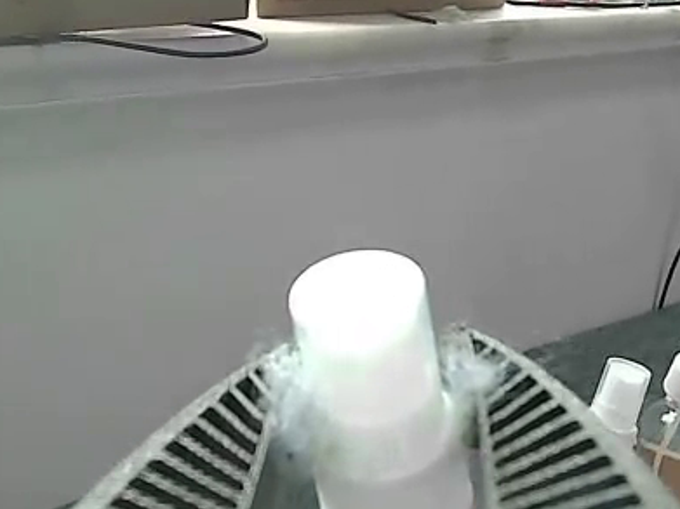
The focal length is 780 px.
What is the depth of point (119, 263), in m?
0.438
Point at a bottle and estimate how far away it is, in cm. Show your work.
Position in the image: (618, 400)
Opposite edges: (595, 396), (641, 406)
Size in pixels = sqrt((641 - 595)^2 + (406 - 396)^2) = 47 px
Actual size ≈ 1.8 cm
Distance = focal length * actual size / size in pixels = 780 * 1.8 / 47 = 29.9 cm
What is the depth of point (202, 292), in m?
0.470
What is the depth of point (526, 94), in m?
0.554
